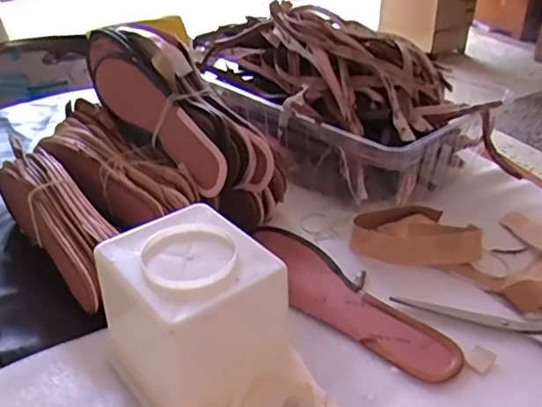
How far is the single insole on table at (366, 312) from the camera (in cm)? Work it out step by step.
Endpoints: (254, 237), (465, 358)
Physical size ~ 22.5 cm
Size in the image = sqrt((465 - 254)**2 + (358 - 237)**2) = 243 px
Focal length ~ 560 px
Distance = focal length * physical size / size in the image = 560 * 22.5 / 243 = 51.9 cm
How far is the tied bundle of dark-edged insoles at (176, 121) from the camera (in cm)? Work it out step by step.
Endpoints: (97, 29), (268, 220)
Physical size ~ 28.7 cm
Size in the image = sqrt((268 - 97)**2 + (220 - 29)**2) = 256 px
Distance = focal length * physical size / size in the image = 560 * 28.7 / 256 = 62.8 cm
